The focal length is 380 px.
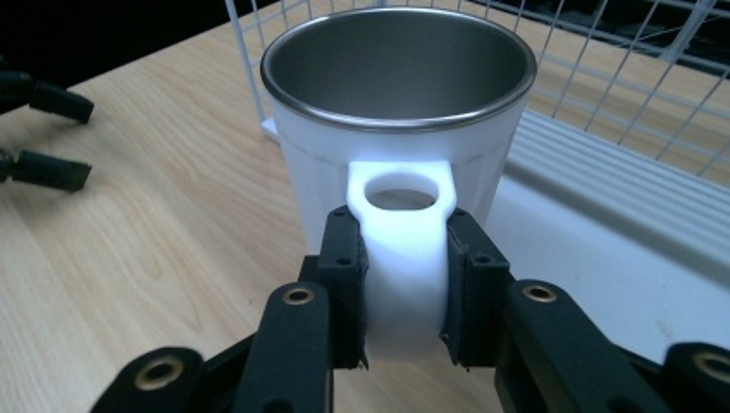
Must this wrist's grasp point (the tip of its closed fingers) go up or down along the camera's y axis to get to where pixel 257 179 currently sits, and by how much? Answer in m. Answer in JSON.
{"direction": "up", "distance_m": 0.027}

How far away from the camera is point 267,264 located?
235 millimetres

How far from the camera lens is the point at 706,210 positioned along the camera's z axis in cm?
23.4

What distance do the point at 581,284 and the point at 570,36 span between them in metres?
0.335

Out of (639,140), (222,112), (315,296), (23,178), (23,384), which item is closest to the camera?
(315,296)

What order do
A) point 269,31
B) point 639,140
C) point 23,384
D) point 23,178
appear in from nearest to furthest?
point 23,384 < point 23,178 < point 639,140 < point 269,31

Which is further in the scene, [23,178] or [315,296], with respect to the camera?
[23,178]

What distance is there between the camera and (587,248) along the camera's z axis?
0.717ft

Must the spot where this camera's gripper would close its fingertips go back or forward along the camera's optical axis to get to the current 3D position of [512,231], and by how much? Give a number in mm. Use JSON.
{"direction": "forward", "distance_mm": 116}

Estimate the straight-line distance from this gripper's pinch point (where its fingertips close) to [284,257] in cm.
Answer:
14.2

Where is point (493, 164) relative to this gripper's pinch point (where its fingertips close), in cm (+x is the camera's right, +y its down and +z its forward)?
(3.1, -1.9, 0.2)

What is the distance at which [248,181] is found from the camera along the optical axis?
28.3 cm

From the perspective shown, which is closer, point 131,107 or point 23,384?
point 23,384

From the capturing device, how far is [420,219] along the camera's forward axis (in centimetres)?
8.3

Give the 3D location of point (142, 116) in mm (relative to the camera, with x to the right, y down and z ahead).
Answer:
(-204, -83, 341)

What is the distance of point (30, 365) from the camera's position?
7.79 inches

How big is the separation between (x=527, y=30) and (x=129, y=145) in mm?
423

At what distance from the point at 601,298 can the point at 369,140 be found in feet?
0.580

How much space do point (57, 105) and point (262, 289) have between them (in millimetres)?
256

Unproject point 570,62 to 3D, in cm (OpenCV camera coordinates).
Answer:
(21.1, -14.7, 38.1)

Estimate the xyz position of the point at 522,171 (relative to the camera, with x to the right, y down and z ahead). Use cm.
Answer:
(11.0, -2.4, 26.1)

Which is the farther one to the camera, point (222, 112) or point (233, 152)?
point (222, 112)

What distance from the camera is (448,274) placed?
8.0 centimetres

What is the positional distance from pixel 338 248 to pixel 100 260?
0.234 meters

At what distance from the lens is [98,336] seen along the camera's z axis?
0.679 ft

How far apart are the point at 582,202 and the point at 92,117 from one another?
410 mm

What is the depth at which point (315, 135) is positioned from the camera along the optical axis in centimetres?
9.6
